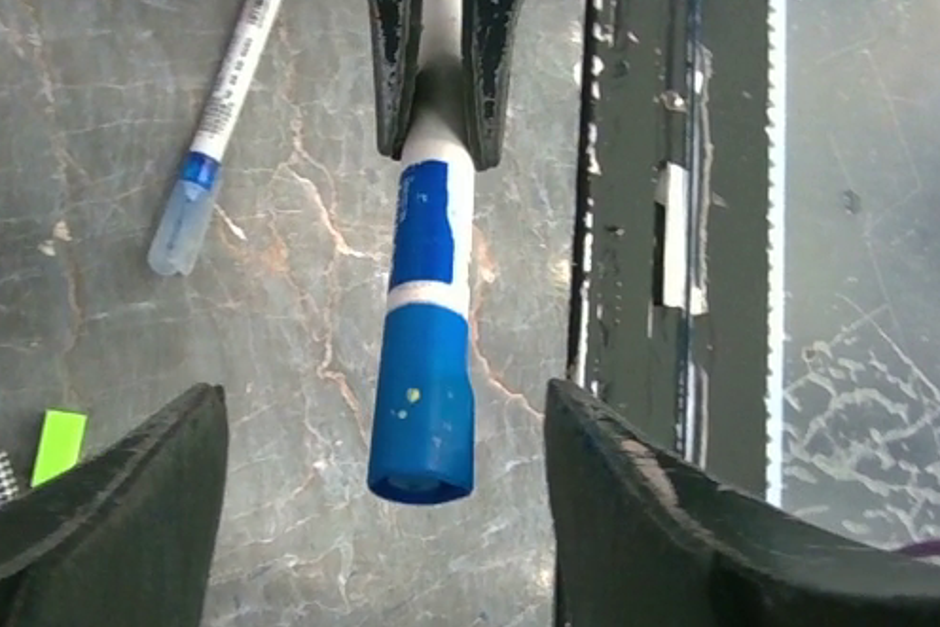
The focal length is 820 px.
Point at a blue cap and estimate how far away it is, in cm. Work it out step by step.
Location: (423, 434)
Endpoints: (420, 304), (420, 504)
Span in pixels = 504 - 304 = 200 px
Physical span ≈ 3.3 cm
Distance from the camera = focal length × physical span / span in pixels = 820 × 3.3 / 200 = 13.5 cm
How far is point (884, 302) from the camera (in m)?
0.451
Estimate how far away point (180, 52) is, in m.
0.294
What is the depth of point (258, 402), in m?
0.294
